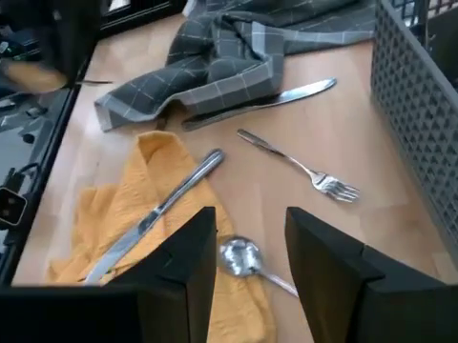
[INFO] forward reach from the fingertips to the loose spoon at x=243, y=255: 6 inches
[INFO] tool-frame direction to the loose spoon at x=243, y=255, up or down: down
